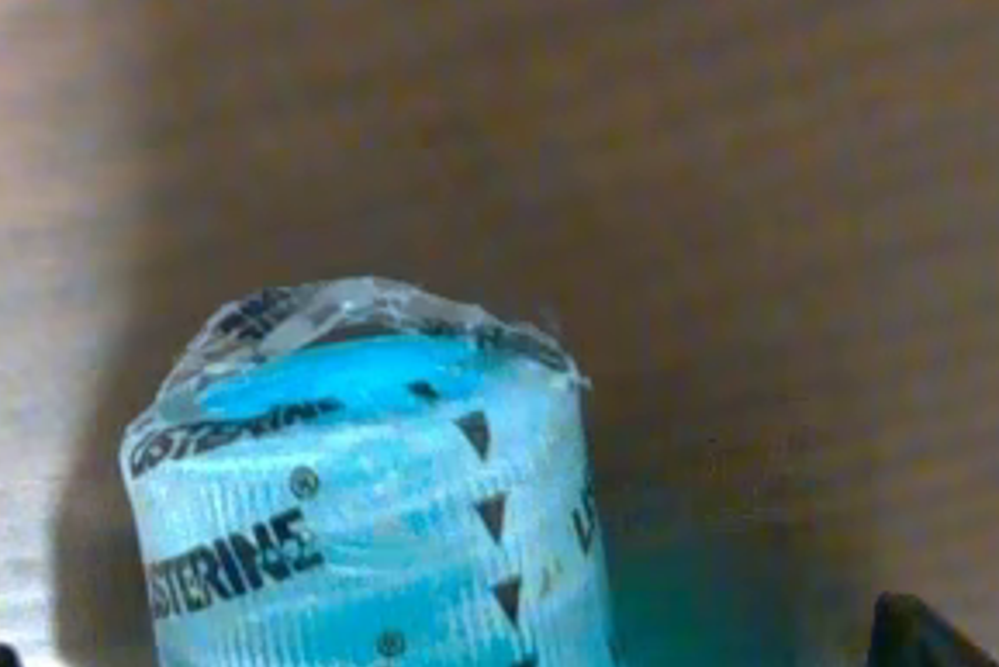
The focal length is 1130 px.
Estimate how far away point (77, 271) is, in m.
0.100
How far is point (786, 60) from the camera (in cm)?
9.2
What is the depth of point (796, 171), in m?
0.094
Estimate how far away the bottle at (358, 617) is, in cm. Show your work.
Real span ≈ 3.2 cm
Edges: (158, 647), (606, 581)
Span in pixels = √((606 - 158)² + (647 - 581)²) = 453 px
Distance = focal length · real span / span in pixels = 1130 · 3.2 / 453 = 8.0 cm
